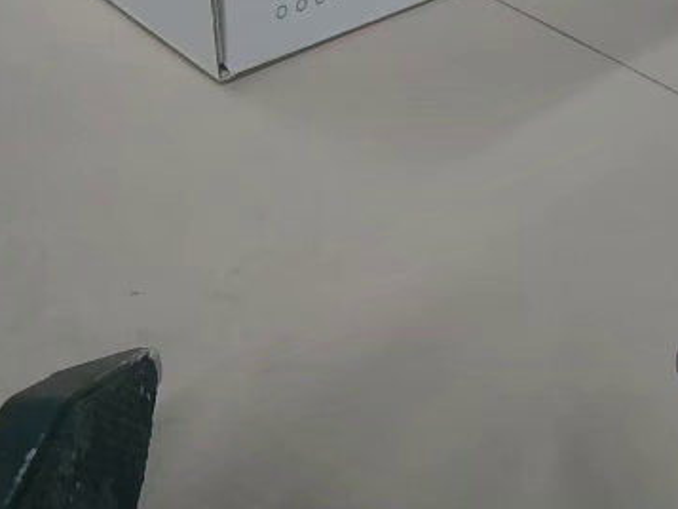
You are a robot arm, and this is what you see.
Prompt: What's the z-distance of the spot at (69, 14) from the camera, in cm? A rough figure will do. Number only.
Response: 22

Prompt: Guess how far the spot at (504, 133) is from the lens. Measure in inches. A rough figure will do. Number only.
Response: 8

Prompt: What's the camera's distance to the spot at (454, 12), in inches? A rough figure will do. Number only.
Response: 9

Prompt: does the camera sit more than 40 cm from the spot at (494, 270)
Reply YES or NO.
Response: NO

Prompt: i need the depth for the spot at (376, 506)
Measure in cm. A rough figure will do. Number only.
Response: 12

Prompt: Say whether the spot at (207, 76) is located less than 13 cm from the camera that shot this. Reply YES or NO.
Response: NO

